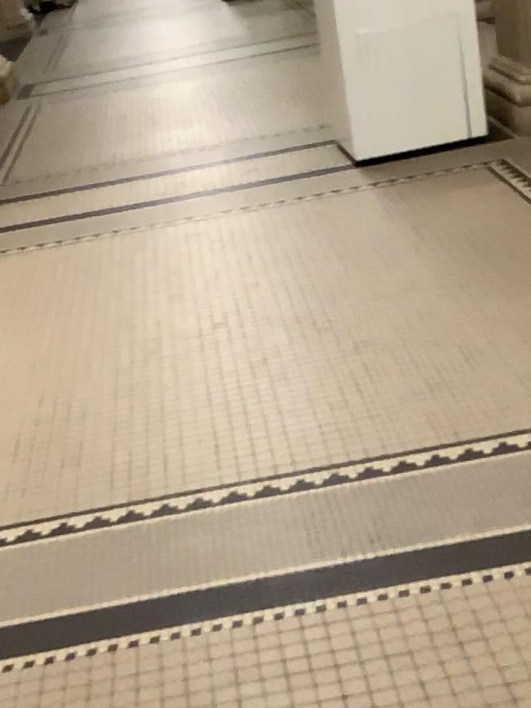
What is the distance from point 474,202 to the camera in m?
4.87

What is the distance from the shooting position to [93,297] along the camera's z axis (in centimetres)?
449

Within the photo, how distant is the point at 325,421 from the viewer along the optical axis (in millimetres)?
3222

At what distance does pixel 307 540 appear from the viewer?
2.68m

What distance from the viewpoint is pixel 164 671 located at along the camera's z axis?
91.3 inches

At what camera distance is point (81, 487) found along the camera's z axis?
3.09m

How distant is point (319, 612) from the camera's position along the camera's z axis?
7.94 feet

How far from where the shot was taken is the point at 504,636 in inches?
88.8
